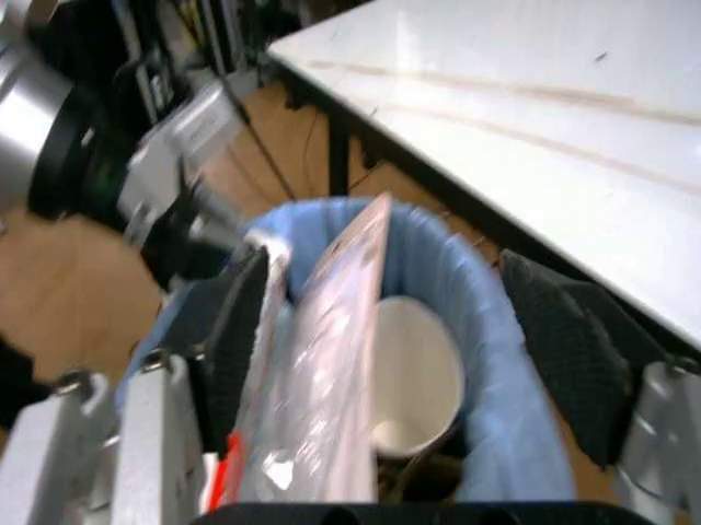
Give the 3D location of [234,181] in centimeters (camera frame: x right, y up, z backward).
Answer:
(-61.0, 33.4, -193.4)

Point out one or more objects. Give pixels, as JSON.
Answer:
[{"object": "paper cup", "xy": [411, 377]}, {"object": "flat pinkish packet", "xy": [334, 329]}]

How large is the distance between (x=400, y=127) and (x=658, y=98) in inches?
9.46

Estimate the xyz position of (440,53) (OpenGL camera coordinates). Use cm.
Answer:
(13.2, 21.8, -48.9)

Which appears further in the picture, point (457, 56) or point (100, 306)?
point (100, 306)

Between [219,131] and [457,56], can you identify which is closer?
[219,131]

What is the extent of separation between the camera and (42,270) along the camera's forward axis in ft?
5.13

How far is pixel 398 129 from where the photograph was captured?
377 millimetres

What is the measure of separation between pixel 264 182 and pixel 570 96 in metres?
1.68

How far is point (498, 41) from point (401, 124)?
21.5cm

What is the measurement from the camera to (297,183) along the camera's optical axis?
1.86 m

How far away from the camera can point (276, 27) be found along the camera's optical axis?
2.28 meters

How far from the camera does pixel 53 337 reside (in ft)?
4.26

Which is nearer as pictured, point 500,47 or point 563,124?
point 563,124

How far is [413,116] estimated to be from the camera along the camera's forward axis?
388 millimetres

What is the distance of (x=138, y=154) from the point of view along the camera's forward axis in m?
0.21

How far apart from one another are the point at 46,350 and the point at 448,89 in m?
1.53

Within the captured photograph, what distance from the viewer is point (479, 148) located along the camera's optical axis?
1.074 feet
